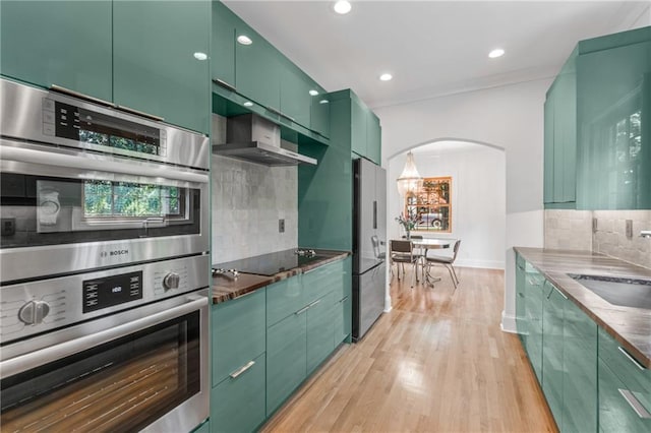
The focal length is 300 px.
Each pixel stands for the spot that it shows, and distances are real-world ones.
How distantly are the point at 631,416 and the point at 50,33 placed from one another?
6.84ft

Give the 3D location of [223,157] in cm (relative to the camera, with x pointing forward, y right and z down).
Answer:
(221, -76, -45)

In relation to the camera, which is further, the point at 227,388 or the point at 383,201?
the point at 383,201

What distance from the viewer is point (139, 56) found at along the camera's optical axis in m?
1.06

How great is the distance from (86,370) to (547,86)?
4215 mm

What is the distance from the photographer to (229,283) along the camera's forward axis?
1.65 metres

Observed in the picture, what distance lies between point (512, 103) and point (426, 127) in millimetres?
911

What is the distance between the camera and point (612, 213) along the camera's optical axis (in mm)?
2434

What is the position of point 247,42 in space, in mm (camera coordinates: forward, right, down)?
(1862, -490, -1098)

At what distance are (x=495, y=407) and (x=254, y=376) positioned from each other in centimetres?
165

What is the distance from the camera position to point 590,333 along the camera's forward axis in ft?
4.09

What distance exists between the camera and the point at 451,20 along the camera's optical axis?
2.27 m

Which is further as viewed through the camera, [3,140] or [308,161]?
[308,161]

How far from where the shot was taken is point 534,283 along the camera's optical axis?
227cm

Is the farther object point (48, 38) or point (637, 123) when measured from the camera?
point (637, 123)

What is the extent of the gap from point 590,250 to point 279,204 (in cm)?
302

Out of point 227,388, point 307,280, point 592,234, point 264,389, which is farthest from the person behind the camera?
point 592,234

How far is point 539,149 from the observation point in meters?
3.17

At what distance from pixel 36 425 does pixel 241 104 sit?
5.49ft

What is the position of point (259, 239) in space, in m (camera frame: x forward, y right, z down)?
(2.60, -0.58, 0.20)

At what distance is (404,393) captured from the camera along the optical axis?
2.15 metres

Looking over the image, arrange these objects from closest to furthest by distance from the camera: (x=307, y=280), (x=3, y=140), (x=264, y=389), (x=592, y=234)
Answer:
(x=3, y=140)
(x=264, y=389)
(x=307, y=280)
(x=592, y=234)

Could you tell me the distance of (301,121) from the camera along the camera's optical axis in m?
2.47
